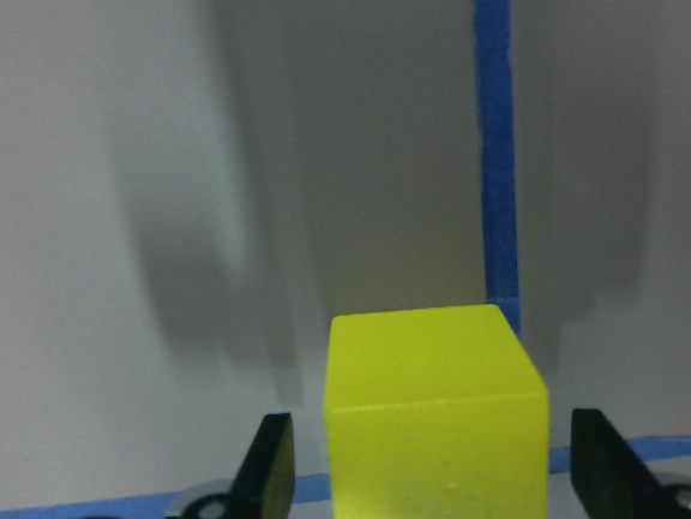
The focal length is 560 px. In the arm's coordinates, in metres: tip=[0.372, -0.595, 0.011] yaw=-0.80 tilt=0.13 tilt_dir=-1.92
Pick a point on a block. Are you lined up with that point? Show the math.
Block: pixel (438, 404)
Going straight down, the gripper lands at: (430, 432)
Offset right in the picture ≈ -0.002 m
Offset up in the picture ≈ 0.028 m
Picture right, in the arm's axes = (cos(yaw), sin(yaw)) = (cos(-0.80), sin(-0.80)) = (0.697, -0.717)
Picture up, in the arm's axes = (-sin(yaw), cos(yaw)) = (0.717, 0.697)
Move = offset right × picture right + offset up × picture up = -0.002 × (0.697, -0.717) + 0.028 × (0.717, 0.697) = (0.019, 0.021) m
Goal = tip + move = (0.372, -0.595) + (0.019, 0.021) = (0.391, -0.574) m
Length of the move = √(0.019² + 0.021²) = 0.028 m
Lined up (within 0.02 m)? 0.028 ≥ 0.02, so no
